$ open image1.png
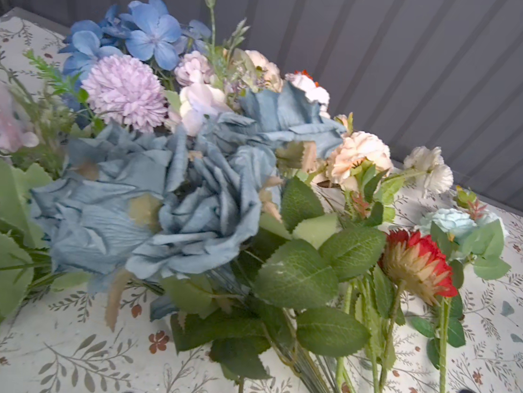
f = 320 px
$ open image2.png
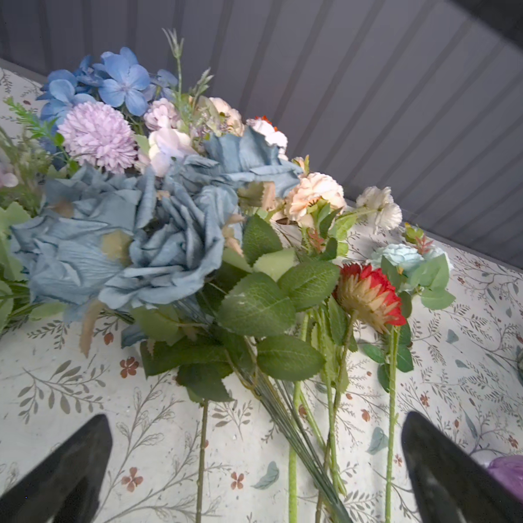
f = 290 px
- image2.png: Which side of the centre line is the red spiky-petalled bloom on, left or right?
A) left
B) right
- B)
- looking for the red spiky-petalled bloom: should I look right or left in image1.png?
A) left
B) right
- B)
